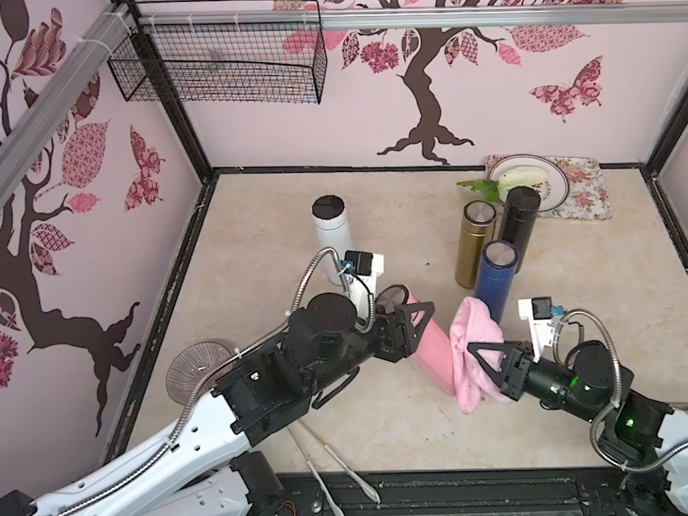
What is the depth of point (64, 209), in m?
0.771
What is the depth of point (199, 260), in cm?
105.6
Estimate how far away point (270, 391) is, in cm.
50.4
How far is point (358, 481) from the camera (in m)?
0.760
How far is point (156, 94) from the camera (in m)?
1.046
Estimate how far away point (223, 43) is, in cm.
94.9
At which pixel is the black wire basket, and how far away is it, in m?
(150, 62), 0.980 m
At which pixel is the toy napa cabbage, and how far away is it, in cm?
(511, 177), 115.5 cm
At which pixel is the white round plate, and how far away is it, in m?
(535, 171), 1.168 m
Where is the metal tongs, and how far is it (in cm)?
(362, 483), 75.2 cm
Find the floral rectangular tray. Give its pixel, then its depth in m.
(588, 199), 1.175 m
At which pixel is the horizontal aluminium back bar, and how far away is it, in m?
(145, 14), 0.930 m
